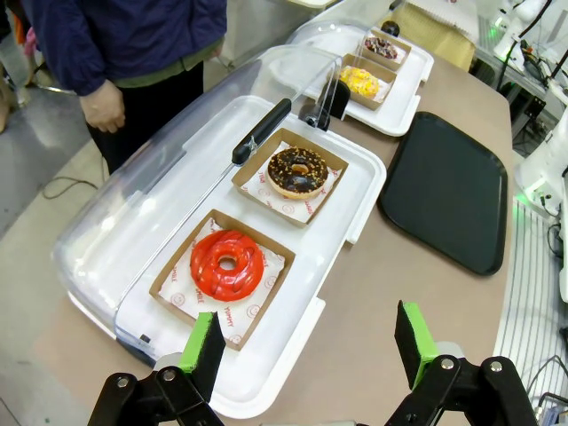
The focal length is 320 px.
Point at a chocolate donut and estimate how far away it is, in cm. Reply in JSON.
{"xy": [296, 169], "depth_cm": 48.7}
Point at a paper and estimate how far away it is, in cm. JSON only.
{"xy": [259, 188], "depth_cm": 48.7}
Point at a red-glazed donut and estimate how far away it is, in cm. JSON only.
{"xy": [224, 284], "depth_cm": 36.8}
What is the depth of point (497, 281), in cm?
47.1
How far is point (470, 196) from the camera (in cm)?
56.1
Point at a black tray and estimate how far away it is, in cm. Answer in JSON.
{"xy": [445, 191], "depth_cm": 55.5}
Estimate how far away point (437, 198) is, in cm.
54.2
